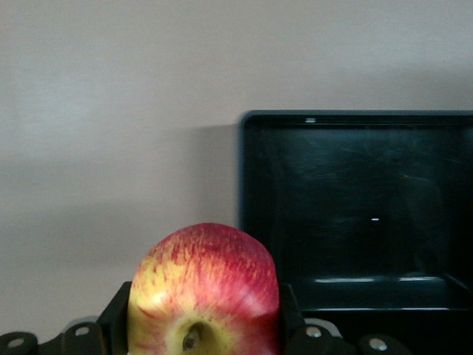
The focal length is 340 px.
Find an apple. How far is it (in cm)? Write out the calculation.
Location: (202, 308)
Edge pixels: (128, 304), (278, 304)
Apparent span = 278 - 128 = 150 px
Real span ~ 6.0 cm
Depth = focal length * real span / apparent span = 340 * 6.0 / 150 = 13.6 cm
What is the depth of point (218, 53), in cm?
34.6
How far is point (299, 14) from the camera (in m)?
0.338
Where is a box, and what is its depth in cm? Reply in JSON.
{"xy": [373, 207], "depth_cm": 37.4}
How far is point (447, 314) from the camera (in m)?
0.391
